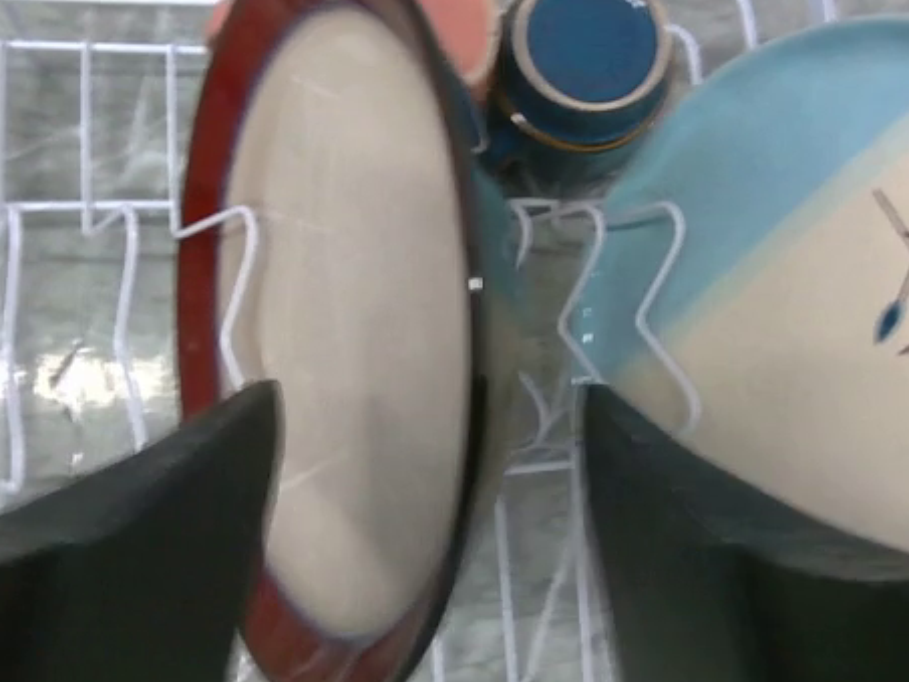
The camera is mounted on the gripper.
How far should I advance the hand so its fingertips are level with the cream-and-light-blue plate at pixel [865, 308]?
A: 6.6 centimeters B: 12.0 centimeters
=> A
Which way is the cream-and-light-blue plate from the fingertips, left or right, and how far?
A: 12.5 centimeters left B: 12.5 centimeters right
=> B
